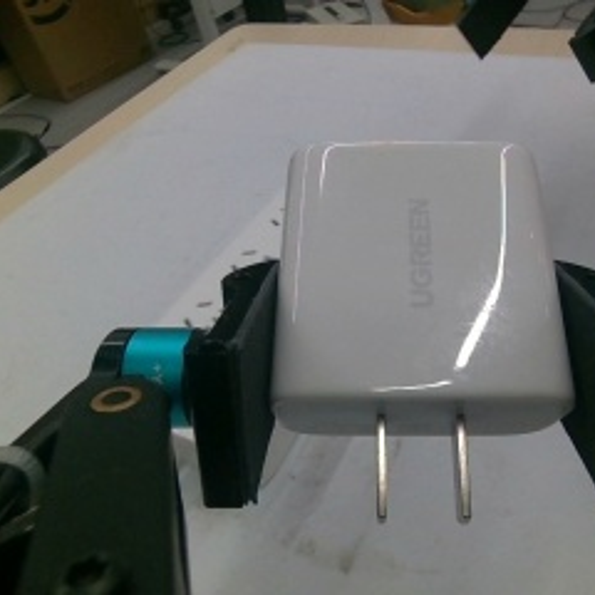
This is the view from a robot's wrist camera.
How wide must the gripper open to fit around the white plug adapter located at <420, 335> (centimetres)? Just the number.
4.9
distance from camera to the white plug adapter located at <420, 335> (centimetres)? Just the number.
8.9
